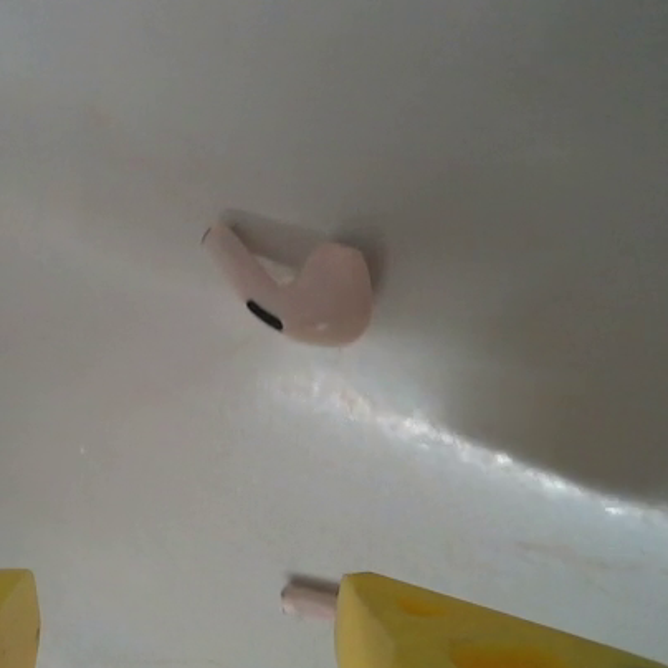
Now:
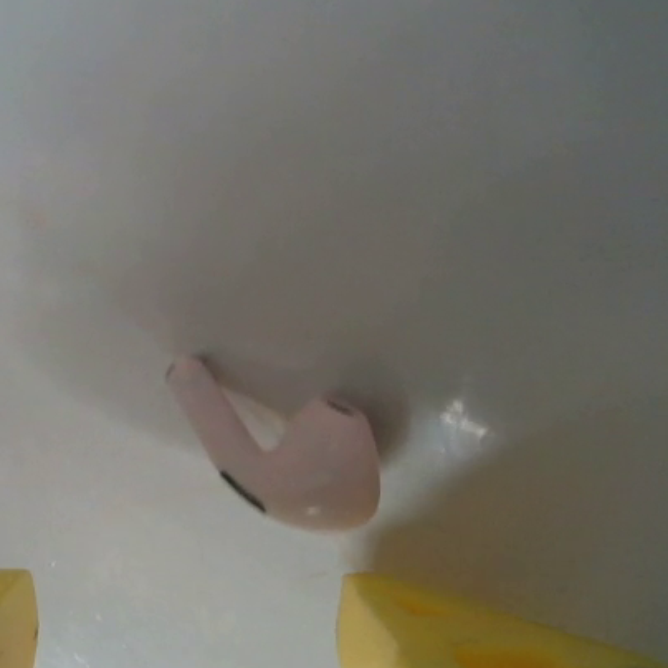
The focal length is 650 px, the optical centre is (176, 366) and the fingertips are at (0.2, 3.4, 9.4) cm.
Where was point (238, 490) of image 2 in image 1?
[260, 315]
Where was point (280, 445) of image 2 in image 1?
[294, 280]
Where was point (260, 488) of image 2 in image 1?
[278, 310]
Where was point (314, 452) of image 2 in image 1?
[323, 281]
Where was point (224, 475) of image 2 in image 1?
[248, 304]
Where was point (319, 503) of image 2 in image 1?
[327, 321]
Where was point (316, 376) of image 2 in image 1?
[324, 229]
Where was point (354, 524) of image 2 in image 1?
[352, 339]
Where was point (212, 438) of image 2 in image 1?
[239, 279]
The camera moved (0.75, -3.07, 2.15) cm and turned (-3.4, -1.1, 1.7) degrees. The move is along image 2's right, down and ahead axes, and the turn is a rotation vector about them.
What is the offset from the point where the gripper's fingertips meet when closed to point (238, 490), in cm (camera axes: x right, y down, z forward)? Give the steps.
Same point in image 1: (260, 315)
Lens distortion: small
With the camera's turn undone = (260, 315) rotated by (3.4, 1.1, -1.7) degrees = (271, 273)
Parallax in y = 273 - 490 = -217 px
Pixels from centre = 273 - 366 = -93 px
Depth = (focal length * move down - pixels from centre * move ahead) / parallax = (650 * (-3.07) - (-93) * 2.15) / (-217) = (-1995.5 - (-199.95)) / (-217) = -1795.55 / (-217) = 8.3 cm
Right of the camera = (x - centre x) * depth / focal length = (238 - 176) * 8.3 / 650 = 0.8 cm
Down from the camera = (y - centre y) * depth / focal length = (490 - 366) * 8.3 / 650 = 1.6 cm
Offset = (right, down, depth) - fingertips = (0.8, 1.6, 8.3) - (0.2, 3.4, 9.4) = (0.6, -1.8, -1.1) cm
Between the fingers? no
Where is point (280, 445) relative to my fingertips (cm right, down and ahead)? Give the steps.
Same point in image 1: (294, 280)
Lens distortion: small
With the camera's turn undone = (294, 280) rotated by (3.4, 1.1, -1.7) degrees = (305, 236)
Parallax in y = 236 - 445 = -209 px
Pixels from centre = 236 - 366 = -130 px
Depth = (focal length * move down - pixels from centre * move ahead) / parallax = (650 * (-3.07) - (-130) * 2.15) / (-209) = (-1995.5 - (-279.5)) / (-209) = -1716 / (-209) = 8.2 cm
Right of the camera = (x - centre x) * depth / focal length = (280 - 176) * 8.2 / 650 = 1.3 cm
Down from the camera = (y - centre y) * depth / focal length = (445 - 366) * 8.2 / 650 = 1.0 cm
Offset = (right, down, depth) - fingertips = (1.3, 1.0, 8.2) - (0.2, 3.4, 9.4) = (1.1, -2.4, -1.2) cm
Between the fingers? no
